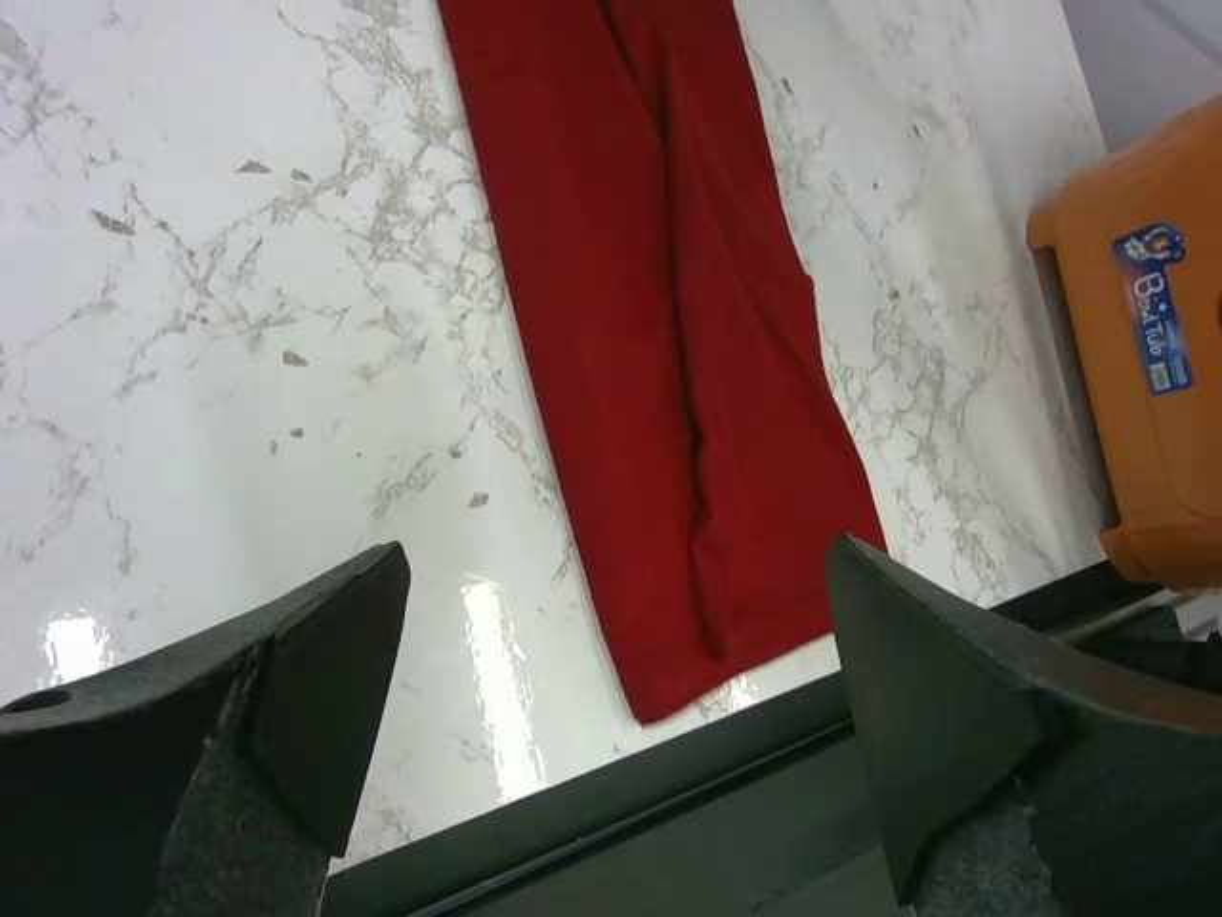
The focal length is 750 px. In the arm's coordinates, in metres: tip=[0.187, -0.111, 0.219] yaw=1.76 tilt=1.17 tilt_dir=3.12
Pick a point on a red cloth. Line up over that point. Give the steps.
Red cloth: at (707, 457)
Spot straight below the gripper: (404, 607)
Gap right in the image ≈ 0.153 m
Gap up in the image ≈ 0.084 m
Image right, in the arm's axes = (cos(yaw), sin(yaw)) = (cos(1.76), sin(1.76)) = (-0.188, 0.982)
Image up, in the arm's axes = (-sin(yaw), cos(yaw)) = (-0.982, -0.188)
Move = gap right × image right + gap up × image up = 0.153 × (-0.188, 0.982) + 0.084 × (-0.982, -0.188) = (-0.111, 0.134) m
New position = tip + move = (0.187, -0.111) + (-0.111, 0.134) = (0.076, 0.023) m
Length of the move = √((-0.111)² + 0.134²) = 0.174 m
Already lined up (within 0.02 m)? 0.174 ≥ 0.02, so no
